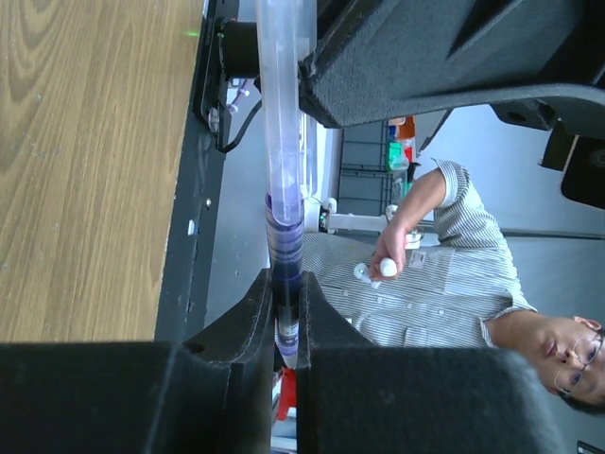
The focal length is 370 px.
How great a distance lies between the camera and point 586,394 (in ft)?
2.699

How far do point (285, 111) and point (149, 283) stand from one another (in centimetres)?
30.2

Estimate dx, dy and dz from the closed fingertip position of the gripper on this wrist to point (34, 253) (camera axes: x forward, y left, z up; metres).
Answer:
(0.052, 0.143, 0.007)

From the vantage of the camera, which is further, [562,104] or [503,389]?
[562,104]

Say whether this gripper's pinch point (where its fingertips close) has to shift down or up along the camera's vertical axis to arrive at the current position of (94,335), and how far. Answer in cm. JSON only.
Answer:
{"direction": "down", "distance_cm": 5.4}

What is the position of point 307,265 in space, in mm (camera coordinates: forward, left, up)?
(1053, -7, -96)

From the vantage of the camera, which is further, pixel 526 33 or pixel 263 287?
pixel 263 287

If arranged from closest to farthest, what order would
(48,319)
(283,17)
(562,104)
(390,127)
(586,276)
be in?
1. (283,17)
2. (562,104)
3. (48,319)
4. (390,127)
5. (586,276)

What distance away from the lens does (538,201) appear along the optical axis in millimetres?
2674

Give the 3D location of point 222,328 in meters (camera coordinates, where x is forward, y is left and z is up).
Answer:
(0.087, 0.019, -0.023)

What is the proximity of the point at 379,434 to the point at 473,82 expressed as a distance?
8.3 centimetres

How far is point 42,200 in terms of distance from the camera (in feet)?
0.669

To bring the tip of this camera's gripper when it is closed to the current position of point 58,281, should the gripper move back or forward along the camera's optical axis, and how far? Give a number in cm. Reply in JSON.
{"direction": "forward", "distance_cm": 7.1}

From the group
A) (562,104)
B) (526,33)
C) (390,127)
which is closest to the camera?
(526,33)

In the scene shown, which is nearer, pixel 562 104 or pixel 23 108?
pixel 562 104

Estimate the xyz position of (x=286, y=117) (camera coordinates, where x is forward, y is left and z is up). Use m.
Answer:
(0.072, 0.004, 0.022)

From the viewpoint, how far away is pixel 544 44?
0.300 ft

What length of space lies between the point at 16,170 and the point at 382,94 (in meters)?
0.197

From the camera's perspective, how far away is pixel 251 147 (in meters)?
0.646

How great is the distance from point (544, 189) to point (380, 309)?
2383 mm

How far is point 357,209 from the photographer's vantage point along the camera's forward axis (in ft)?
7.969

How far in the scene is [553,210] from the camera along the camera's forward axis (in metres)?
2.657

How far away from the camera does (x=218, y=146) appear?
1.494 ft

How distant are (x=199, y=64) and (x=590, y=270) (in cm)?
311.7

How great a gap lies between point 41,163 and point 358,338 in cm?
20.6

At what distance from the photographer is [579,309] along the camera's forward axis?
8.563 feet

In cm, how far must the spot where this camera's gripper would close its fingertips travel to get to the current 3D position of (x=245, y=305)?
4.6
